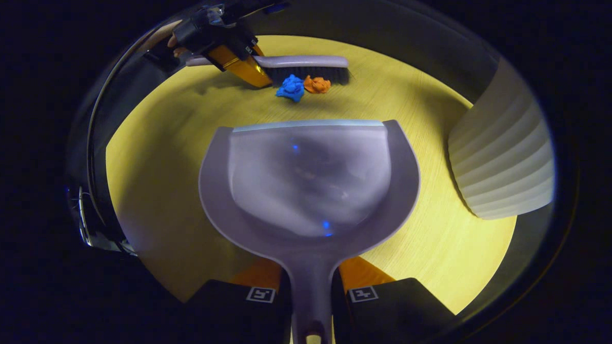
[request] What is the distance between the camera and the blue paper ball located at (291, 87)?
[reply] Around 21.1 cm.
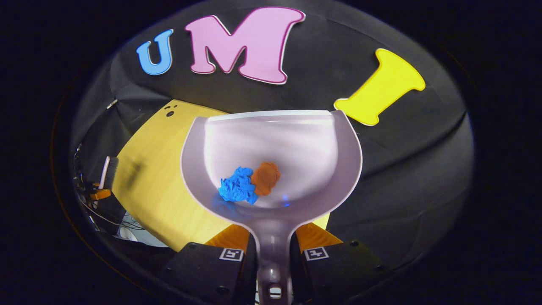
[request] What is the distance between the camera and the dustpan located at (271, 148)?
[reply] Around 16.2 cm.
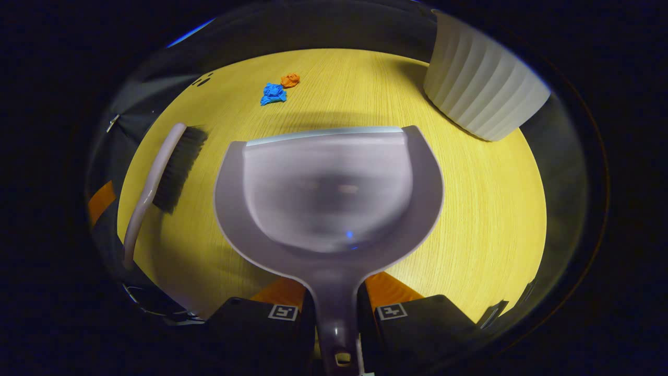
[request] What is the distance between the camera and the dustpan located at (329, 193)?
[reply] Around 15.2 cm.
